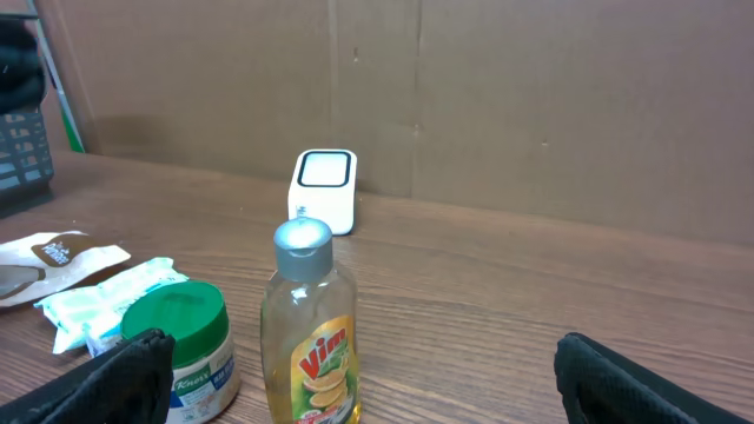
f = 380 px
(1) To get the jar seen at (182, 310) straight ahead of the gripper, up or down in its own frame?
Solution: Down.
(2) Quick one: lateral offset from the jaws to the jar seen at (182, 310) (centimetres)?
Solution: 13.3 cm left.
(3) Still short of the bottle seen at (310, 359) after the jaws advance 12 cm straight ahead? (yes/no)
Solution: No.
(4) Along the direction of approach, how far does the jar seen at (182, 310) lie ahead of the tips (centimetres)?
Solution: 13.7 cm.
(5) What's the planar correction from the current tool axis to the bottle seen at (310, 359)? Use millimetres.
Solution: 36 mm left, then 93 mm down.
